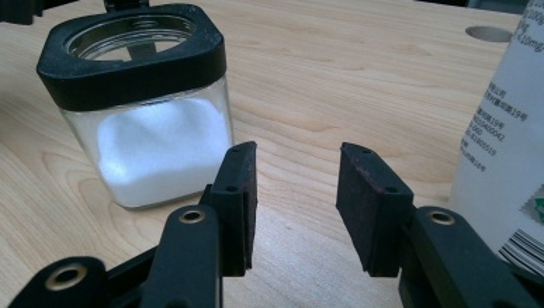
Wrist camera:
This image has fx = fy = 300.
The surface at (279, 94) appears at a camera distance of 25.1 cm.
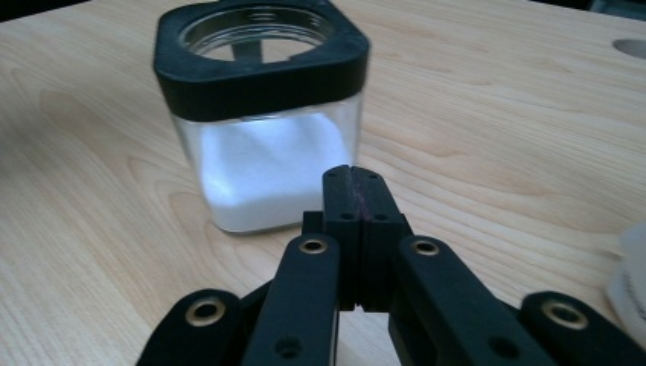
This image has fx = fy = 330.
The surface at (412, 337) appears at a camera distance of 6.7 cm.
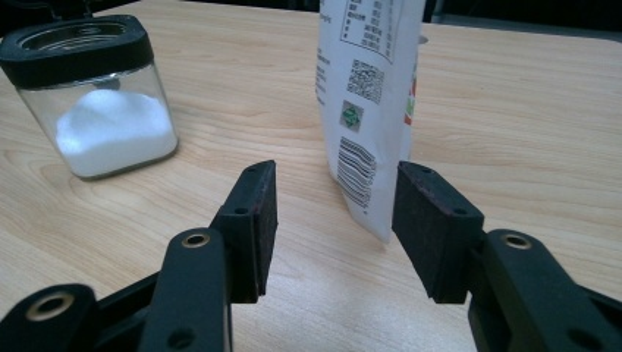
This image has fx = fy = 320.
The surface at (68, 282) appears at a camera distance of 15.4 cm.
